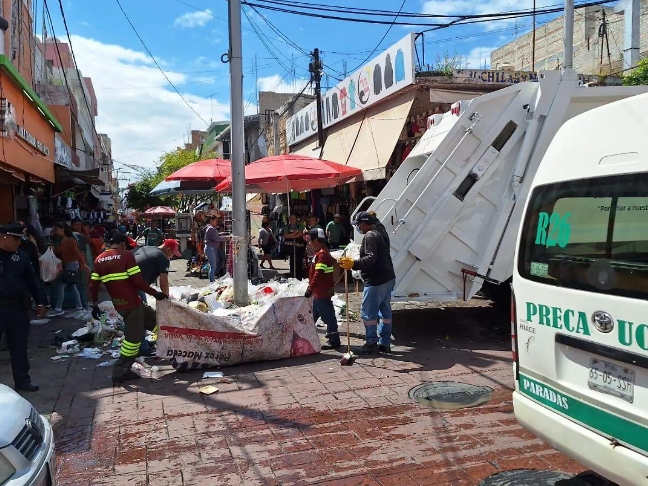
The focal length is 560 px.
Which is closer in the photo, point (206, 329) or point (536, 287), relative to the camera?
point (536, 287)

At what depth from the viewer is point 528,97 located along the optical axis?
22.7 feet

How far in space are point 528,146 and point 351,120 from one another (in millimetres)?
10510

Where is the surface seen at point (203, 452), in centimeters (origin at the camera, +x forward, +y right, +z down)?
(425, -91, 158)

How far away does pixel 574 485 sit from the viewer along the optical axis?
10.6 ft

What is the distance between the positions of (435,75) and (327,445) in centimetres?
1041

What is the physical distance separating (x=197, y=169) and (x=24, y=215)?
235 inches

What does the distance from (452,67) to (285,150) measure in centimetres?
1344

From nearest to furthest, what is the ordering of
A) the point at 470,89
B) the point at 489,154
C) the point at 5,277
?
the point at 5,277
the point at 489,154
the point at 470,89

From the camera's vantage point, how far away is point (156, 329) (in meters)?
7.07

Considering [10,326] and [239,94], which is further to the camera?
[239,94]

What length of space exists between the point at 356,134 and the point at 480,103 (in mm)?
9212

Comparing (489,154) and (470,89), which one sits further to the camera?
(470,89)

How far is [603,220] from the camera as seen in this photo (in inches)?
115

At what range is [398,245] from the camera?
22.8 feet

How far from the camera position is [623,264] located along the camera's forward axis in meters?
2.64

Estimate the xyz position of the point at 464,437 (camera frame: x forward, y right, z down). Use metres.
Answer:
(4.28, 1.10, 1.51)

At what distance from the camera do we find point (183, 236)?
58.5 feet

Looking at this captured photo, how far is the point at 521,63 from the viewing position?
26.9 metres

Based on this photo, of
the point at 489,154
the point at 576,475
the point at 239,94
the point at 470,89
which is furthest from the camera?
the point at 470,89

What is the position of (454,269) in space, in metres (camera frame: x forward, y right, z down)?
(7.05, 1.67, 0.34)

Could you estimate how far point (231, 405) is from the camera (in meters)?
5.19

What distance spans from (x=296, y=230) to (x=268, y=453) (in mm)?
8605
